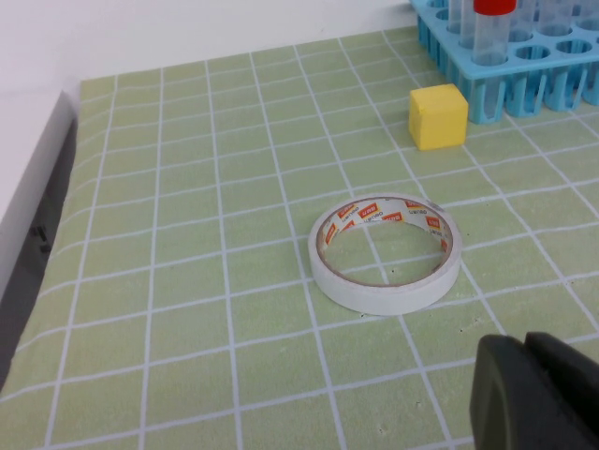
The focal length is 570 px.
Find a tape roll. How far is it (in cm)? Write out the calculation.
Pixel: (371, 299)
Endpoints: (309, 254), (460, 254)
Span in the image = 460 - 309 = 151 px
True span ≈ 9.2 cm
Distance from the camera = focal length · true span / span in the image = 570 · 9.2 / 151 = 34.7 cm
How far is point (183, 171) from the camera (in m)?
0.486
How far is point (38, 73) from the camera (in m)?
0.650
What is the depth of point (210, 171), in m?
0.481
